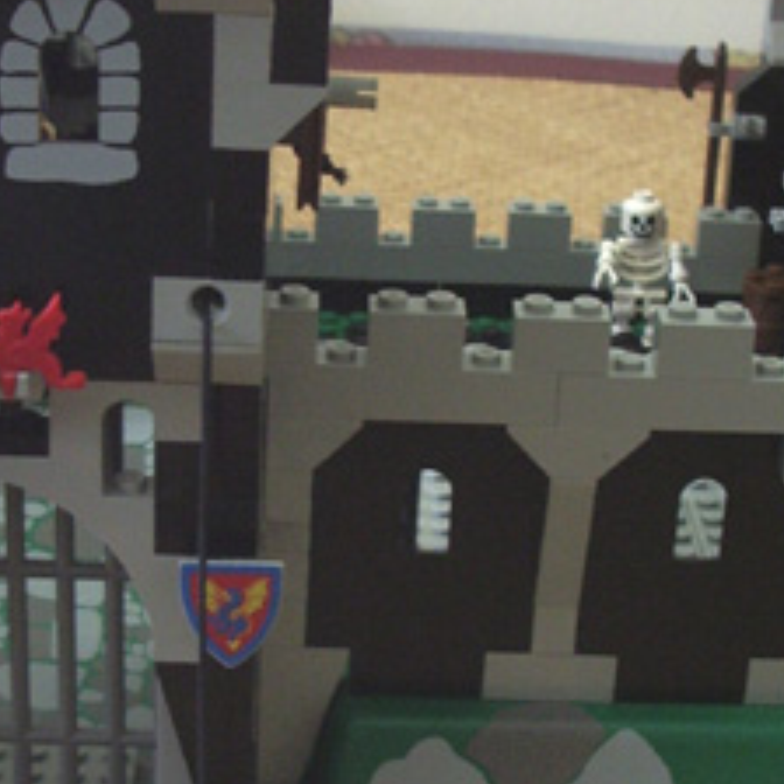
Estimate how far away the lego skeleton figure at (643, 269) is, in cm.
54.5
